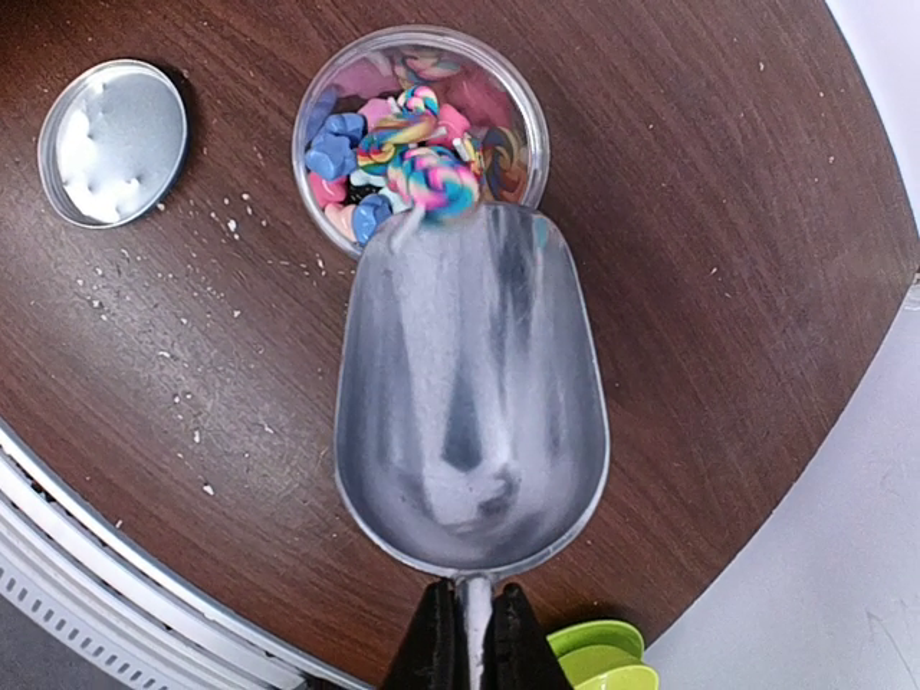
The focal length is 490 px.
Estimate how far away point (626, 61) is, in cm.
25.7
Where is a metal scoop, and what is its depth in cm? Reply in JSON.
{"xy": [475, 442], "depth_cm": 9.3}
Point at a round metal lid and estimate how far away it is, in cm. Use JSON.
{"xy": [112, 140], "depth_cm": 18.9}
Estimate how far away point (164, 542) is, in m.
0.236
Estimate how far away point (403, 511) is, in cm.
8.8
